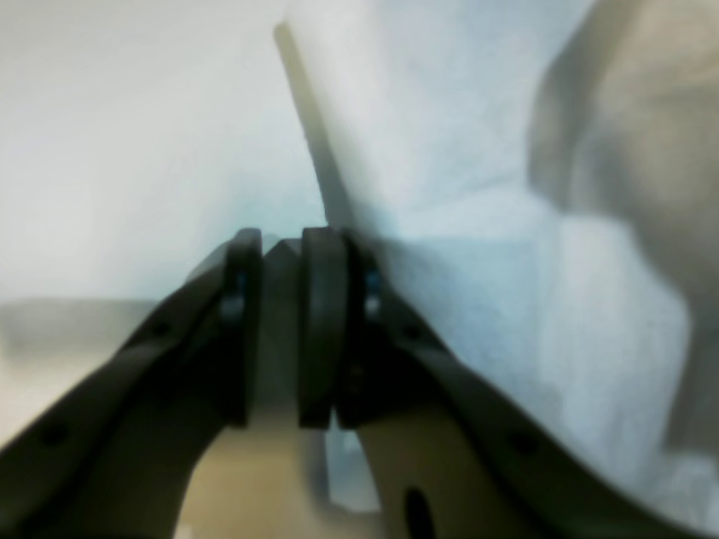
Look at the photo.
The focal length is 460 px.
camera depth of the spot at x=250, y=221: 133 mm.
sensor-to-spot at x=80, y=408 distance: 61 mm.
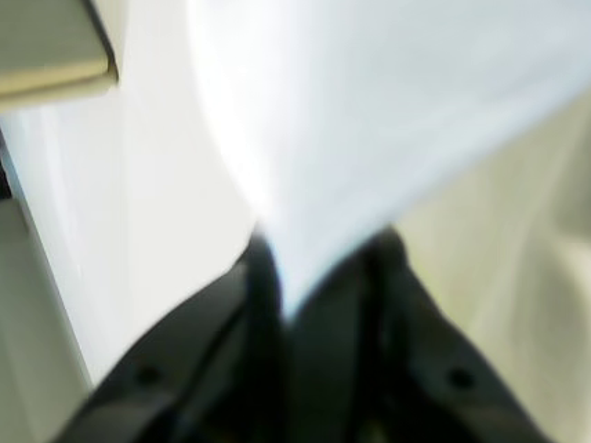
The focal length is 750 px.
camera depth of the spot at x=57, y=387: 1001 mm.
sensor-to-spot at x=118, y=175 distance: 462 mm.
